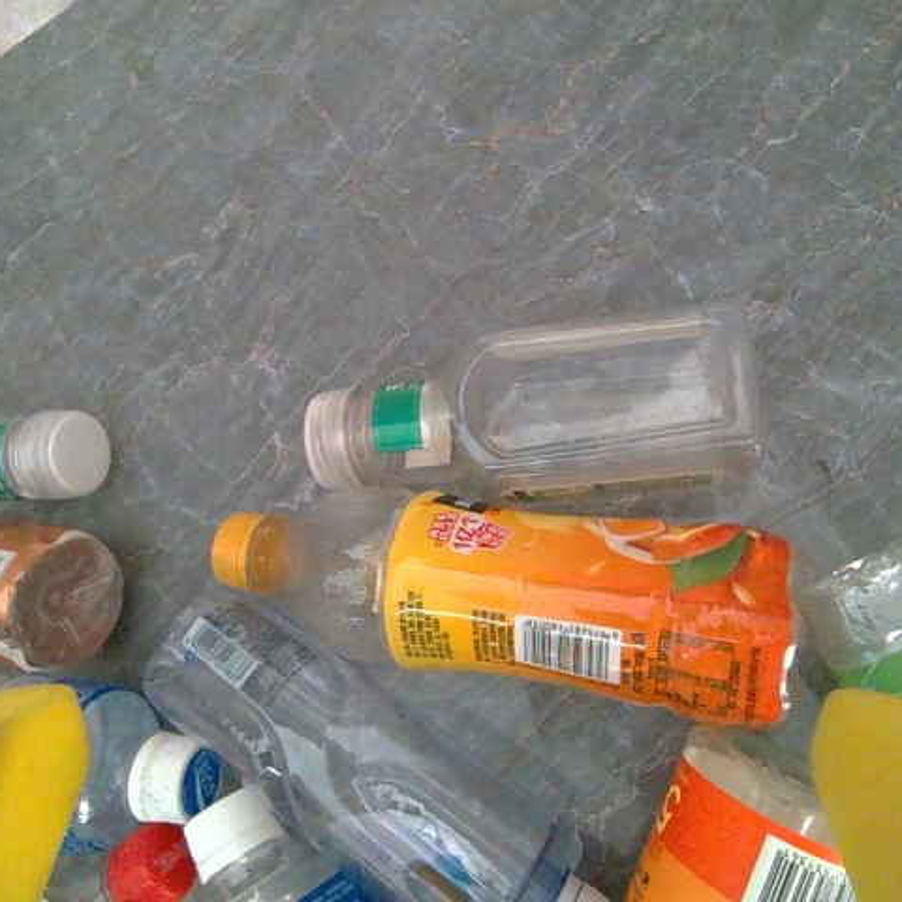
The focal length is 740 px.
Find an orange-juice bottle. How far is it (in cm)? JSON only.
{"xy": [654, 611], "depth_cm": 21.5}
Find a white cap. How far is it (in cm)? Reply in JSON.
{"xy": [241, 822], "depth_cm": 25.8}
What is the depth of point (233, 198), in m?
0.381
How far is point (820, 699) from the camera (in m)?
0.250
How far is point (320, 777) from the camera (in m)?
0.246
